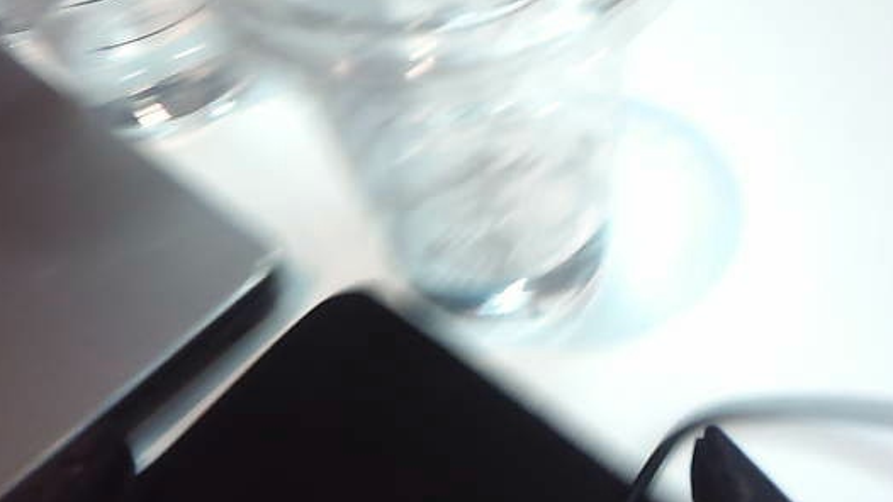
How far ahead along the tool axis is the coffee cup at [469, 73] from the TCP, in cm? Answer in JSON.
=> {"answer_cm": 7.1}
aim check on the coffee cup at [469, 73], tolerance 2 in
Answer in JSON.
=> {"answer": true}
